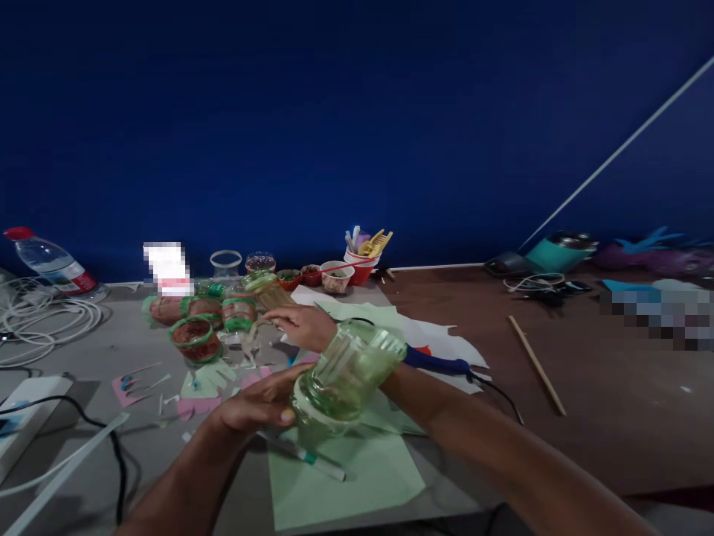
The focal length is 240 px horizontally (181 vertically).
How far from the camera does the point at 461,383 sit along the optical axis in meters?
0.420

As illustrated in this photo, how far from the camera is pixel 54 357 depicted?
28.0 centimetres

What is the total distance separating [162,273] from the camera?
40.1 cm

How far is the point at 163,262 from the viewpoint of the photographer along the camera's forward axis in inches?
15.78

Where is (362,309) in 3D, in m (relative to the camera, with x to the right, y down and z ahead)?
(0.006, 0.114, 0.513)

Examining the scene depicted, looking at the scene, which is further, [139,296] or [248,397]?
[139,296]

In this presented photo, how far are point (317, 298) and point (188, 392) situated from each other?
0.310 metres

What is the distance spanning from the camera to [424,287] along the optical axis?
0.622 metres

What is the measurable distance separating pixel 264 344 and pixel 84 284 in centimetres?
42.7

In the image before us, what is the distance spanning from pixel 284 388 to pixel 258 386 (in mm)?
29

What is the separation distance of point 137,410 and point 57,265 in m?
0.382

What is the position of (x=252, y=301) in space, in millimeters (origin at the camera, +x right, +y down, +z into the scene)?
(-198, 88, 421)

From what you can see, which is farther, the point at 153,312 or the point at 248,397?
the point at 153,312

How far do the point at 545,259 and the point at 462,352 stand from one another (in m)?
0.431

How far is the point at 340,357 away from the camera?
8.15 inches

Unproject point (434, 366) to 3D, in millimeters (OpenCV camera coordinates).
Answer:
(114, 208, 425)

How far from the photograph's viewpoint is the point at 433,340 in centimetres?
47.5

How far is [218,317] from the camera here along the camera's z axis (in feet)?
1.280

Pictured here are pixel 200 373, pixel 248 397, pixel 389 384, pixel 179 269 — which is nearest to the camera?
pixel 248 397

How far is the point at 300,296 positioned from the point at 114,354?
36.7 cm

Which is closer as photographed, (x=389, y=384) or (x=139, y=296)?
(x=389, y=384)

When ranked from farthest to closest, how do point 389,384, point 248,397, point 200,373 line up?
1. point 200,373
2. point 389,384
3. point 248,397

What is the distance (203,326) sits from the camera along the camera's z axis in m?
0.352
